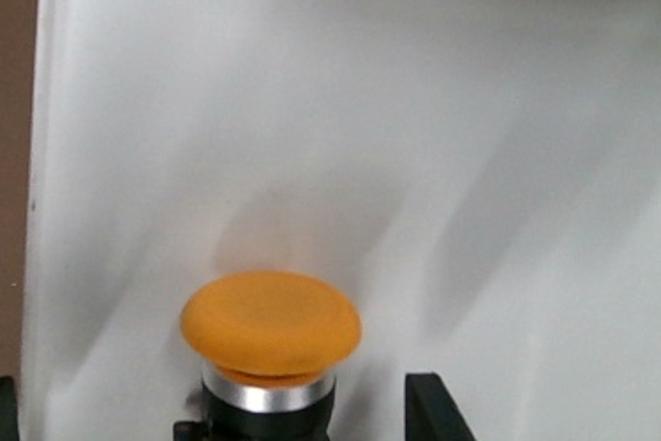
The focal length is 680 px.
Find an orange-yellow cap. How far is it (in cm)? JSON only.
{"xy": [270, 327], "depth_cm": 15.0}
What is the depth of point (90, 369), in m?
0.171
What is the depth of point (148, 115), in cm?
15.7
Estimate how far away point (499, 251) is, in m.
0.177
